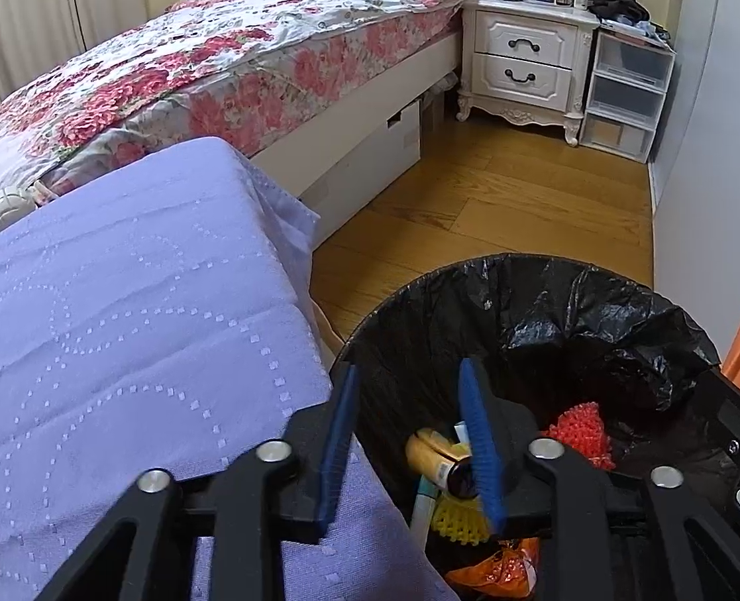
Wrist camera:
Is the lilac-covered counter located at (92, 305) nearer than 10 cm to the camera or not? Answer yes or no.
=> No
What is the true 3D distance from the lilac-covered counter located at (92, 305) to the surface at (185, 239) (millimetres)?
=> 71 mm
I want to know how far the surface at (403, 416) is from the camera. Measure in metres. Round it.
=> 0.27 m
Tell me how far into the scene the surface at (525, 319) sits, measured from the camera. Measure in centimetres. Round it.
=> 29 cm
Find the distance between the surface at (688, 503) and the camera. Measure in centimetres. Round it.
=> 5 cm
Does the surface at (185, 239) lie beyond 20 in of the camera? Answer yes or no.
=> No
